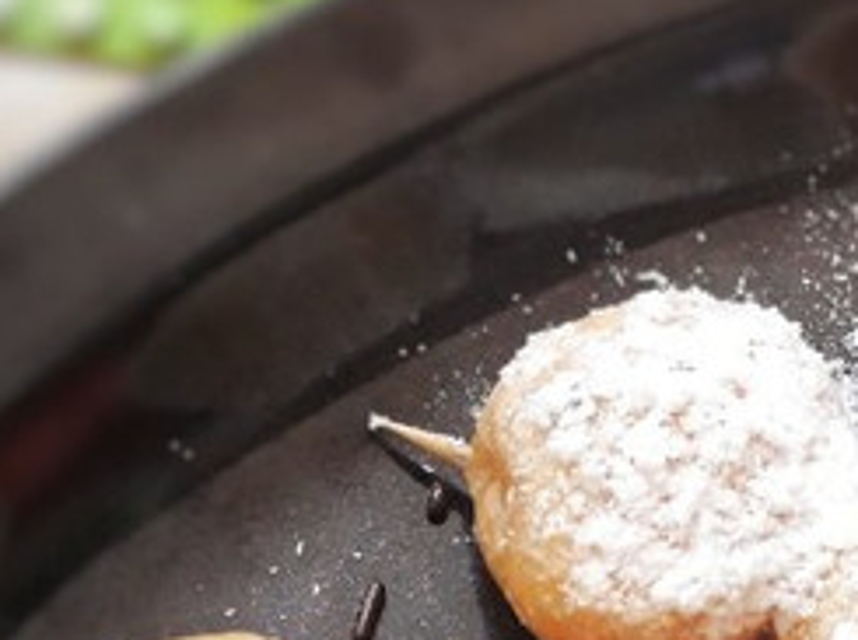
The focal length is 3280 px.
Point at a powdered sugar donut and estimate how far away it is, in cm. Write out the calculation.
Pixel: (660, 477)
Opposite edges: (520, 617), (800, 333)
Size in the image = sqrt((800 - 520)**2 + (617 - 333)**2) = 399 px
True size ~ 3.7 cm
Distance = focal length * true size / size in the image = 3280 * 3.7 / 399 = 30.4 cm
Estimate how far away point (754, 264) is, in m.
0.32
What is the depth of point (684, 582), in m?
0.30
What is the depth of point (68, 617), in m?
0.30
